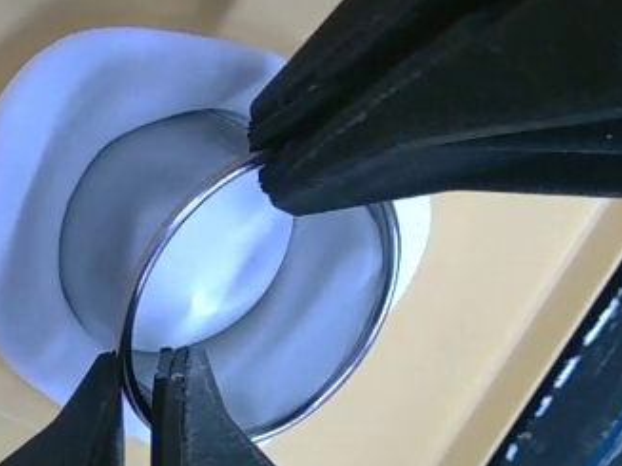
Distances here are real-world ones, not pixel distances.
[request] What is the distance between the point at 134,461 and the point at 518,156, measured point to point?
[reply] about 0.071 meters
[request] Please tell me the depth of the point at 617,210 as seen from the camera.
[reply] about 0.276 meters
[request] Please tell me the depth of the point at 134,461 as seen from the camera.
[reply] about 0.106 meters
